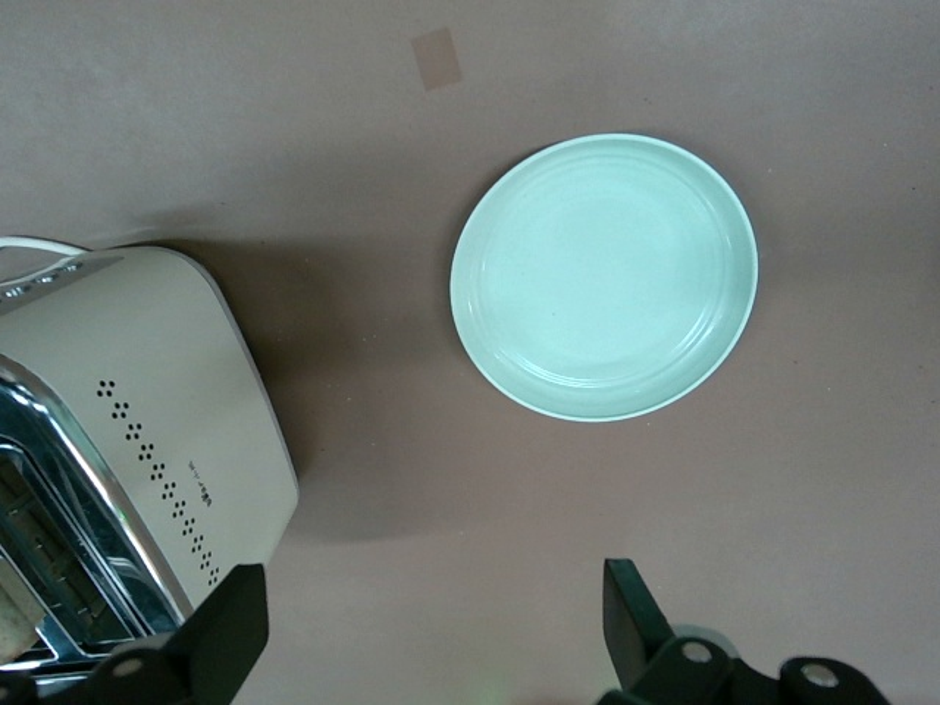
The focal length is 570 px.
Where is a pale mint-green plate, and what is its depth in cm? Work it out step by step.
Position in the image: (605, 270)
Opposite edges: (451, 277), (757, 277)
Size in pixels = 757 - 451 = 306 px
True size ≈ 19.8 cm
Depth = focal length × true size / size in pixels = 570 × 19.8 / 306 = 36.9 cm
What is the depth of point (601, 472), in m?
0.469
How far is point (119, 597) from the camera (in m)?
0.298
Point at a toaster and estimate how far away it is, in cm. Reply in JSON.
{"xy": [149, 481], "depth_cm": 29.6}
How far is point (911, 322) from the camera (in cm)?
39.6
